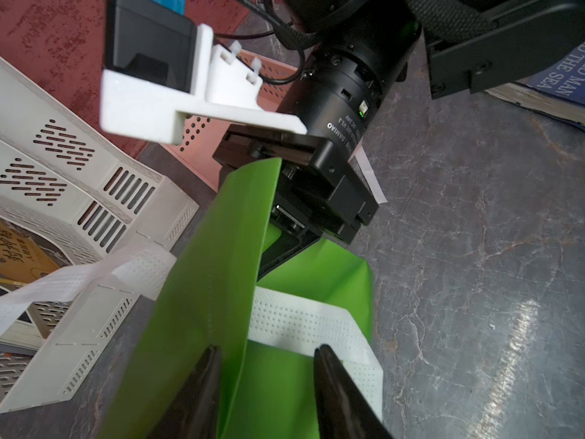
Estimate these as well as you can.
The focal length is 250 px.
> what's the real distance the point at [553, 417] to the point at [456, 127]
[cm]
31.1 centimetres
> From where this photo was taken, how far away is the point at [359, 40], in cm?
14.0 centimetres
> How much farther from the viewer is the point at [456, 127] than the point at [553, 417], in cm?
12.9 centimetres
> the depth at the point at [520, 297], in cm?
27.9 centimetres
